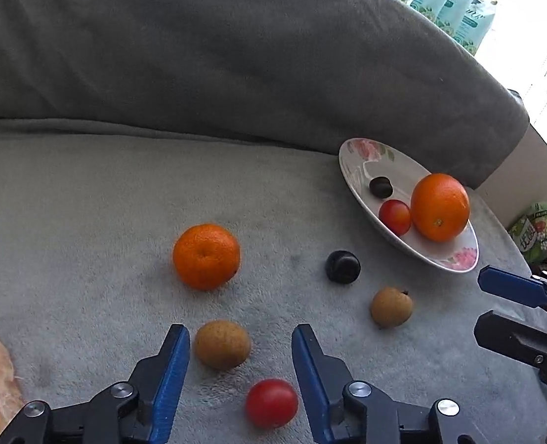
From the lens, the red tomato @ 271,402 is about 11.8 centimetres away.
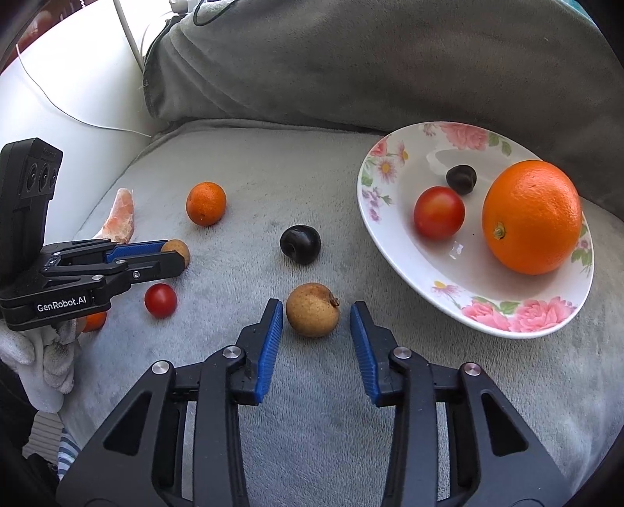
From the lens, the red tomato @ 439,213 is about 12.0 centimetres away.
